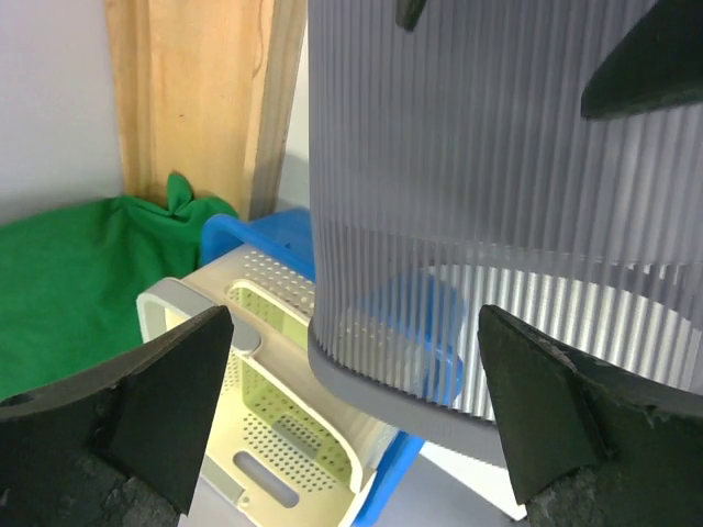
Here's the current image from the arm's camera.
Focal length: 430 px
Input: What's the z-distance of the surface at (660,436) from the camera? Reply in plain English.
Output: The surface at (660,436) sits 0.060 m from the camera.
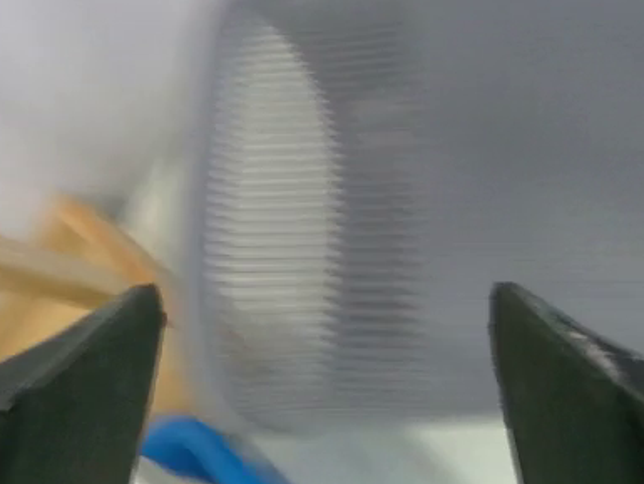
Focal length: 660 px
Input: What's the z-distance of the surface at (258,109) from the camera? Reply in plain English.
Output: The surface at (258,109) sits 0.291 m from the camera.
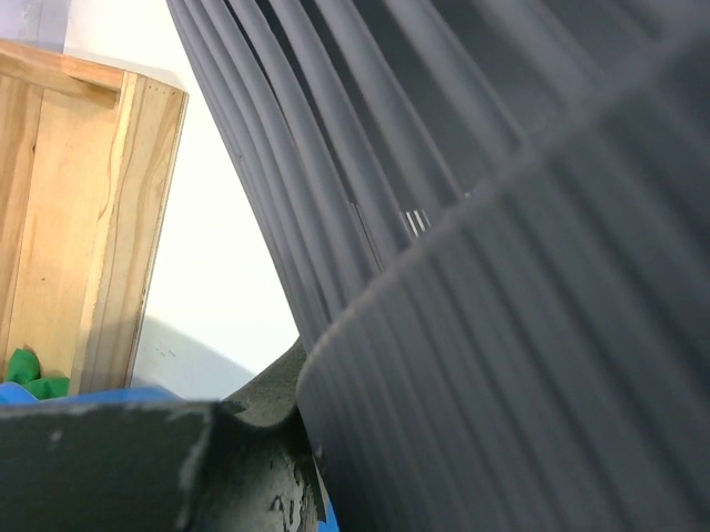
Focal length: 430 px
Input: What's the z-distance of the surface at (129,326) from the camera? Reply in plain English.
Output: The surface at (129,326) sits 0.413 m from the camera.
